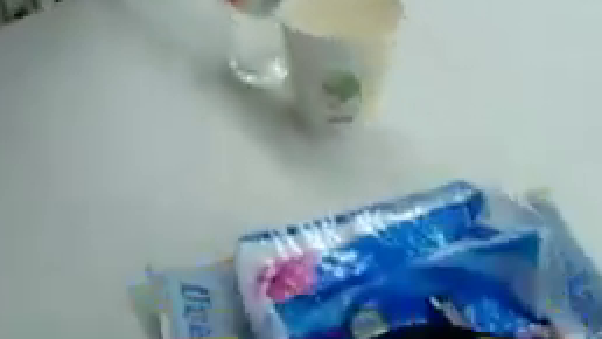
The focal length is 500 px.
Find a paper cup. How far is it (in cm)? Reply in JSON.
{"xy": [339, 59], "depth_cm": 26.6}
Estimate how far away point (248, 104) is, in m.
0.34
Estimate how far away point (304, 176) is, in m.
0.29
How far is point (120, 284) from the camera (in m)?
0.23
